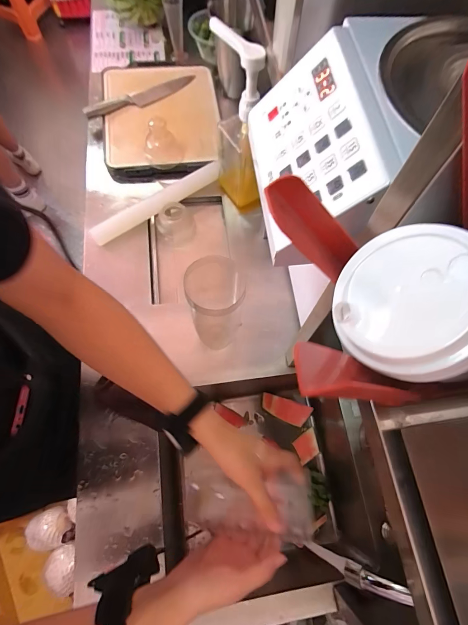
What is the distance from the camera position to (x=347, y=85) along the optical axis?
0.320 meters

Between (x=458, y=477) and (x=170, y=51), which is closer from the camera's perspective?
(x=458, y=477)

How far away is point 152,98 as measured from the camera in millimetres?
866

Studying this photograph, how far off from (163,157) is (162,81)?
280 millimetres

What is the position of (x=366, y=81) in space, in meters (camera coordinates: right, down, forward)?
(0.129, -0.219, 0.311)

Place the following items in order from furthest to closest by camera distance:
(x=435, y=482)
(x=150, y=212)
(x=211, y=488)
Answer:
(x=150, y=212) > (x=435, y=482) > (x=211, y=488)

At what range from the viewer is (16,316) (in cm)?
52.8

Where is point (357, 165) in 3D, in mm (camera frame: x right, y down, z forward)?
(114, -131, 286)

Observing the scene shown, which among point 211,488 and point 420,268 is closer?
point 420,268

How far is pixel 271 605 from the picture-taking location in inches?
16.80

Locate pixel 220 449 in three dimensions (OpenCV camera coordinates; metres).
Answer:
(-0.015, 0.161, 0.339)

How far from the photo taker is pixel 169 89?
889 mm

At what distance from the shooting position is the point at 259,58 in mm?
527

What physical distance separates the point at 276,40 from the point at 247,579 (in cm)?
73.3

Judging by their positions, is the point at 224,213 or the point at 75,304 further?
the point at 224,213

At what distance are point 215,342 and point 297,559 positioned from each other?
461 mm

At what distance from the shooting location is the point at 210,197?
77.8 cm

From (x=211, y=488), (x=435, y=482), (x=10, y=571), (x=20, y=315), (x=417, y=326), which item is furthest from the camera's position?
(x=10, y=571)

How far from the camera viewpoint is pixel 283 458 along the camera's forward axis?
0.383m

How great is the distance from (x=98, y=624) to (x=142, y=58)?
1272 mm

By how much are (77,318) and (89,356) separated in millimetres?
47

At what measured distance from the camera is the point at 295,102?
0.358m
